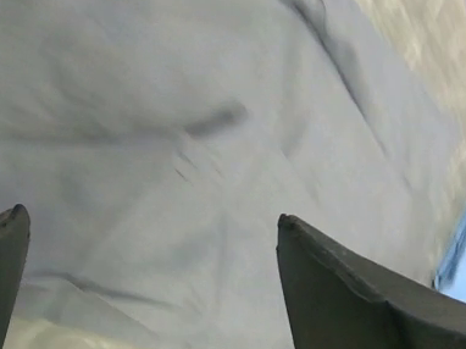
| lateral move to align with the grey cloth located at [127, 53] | left: 2.1 cm |
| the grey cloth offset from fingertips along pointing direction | 14.9 cm |
